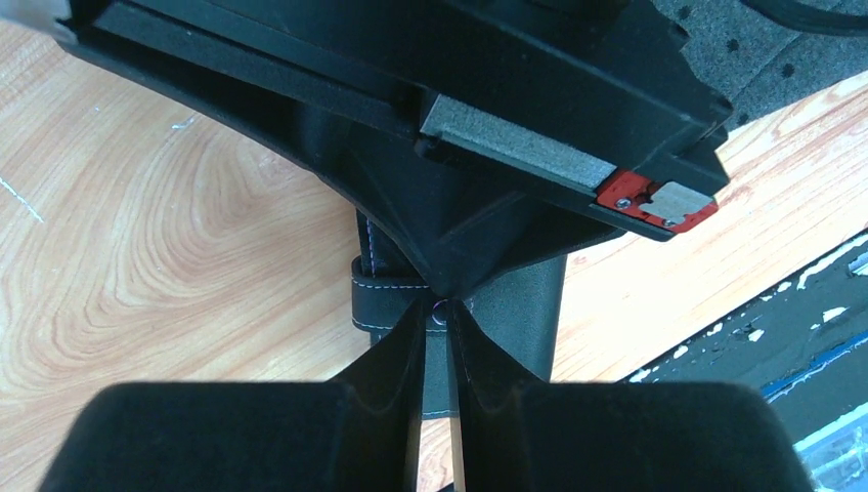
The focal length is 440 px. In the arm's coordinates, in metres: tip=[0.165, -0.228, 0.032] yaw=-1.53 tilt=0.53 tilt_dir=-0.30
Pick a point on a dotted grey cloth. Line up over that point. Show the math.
Dotted grey cloth: at (767, 64)
Going straight down, the gripper lands at: (428, 274)
Error right in the image ~ 0.115 m
Error up in the image ~ 0.078 m
Image right, in the arm's axes = (cos(yaw), sin(yaw)) = (cos(-1.53), sin(-1.53)) = (0.041, -0.999)
Image up, in the arm's axes = (-sin(yaw), cos(yaw)) = (0.999, 0.041)
Move = error right * image right + error up * image up = 0.115 * (0.041, -0.999) + 0.078 * (0.999, 0.041) = (0.083, -0.112) m
Target = tip + move = (0.165, -0.228) + (0.083, -0.112) = (0.248, -0.340) m
Length of the move = sqrt(0.083**2 + (-0.112)**2) = 0.139 m
Lined up before the move (within 0.02 m)? 0.139 >= 0.02, so no
